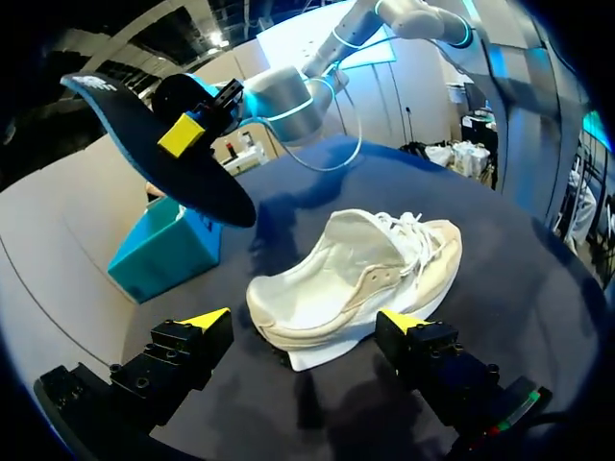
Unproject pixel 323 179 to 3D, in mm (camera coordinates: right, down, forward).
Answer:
(54, -170, 597)

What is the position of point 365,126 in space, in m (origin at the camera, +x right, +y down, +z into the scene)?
(0.693, -1.258, 2.030)

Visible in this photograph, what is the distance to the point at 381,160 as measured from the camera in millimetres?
587

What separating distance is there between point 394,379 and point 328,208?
1.217ft

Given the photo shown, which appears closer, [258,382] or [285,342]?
[285,342]

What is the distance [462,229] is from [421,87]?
2.590 m

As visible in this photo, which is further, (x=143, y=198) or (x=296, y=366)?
(x=143, y=198)

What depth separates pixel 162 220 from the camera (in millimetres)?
653

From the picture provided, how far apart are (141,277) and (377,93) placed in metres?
2.525

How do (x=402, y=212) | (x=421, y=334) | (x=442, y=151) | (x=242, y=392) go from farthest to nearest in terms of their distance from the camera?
1. (x=442, y=151)
2. (x=402, y=212)
3. (x=242, y=392)
4. (x=421, y=334)

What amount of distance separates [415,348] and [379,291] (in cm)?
10.0

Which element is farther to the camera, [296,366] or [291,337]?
[296,366]

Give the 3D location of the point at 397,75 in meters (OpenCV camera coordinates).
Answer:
(1.076, -1.875, 1.641)

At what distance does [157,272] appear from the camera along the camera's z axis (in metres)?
0.380

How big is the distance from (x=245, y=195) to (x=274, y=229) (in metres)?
0.292

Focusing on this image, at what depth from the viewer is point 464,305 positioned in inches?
7.53

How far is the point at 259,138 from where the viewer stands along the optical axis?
6.710 ft

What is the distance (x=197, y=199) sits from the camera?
11.8cm

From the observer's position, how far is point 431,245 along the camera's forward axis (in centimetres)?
19.7

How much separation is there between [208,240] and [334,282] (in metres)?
0.321

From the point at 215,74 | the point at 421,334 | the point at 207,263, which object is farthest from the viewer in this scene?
the point at 215,74

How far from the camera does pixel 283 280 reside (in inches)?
8.49

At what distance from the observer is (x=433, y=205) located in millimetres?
355
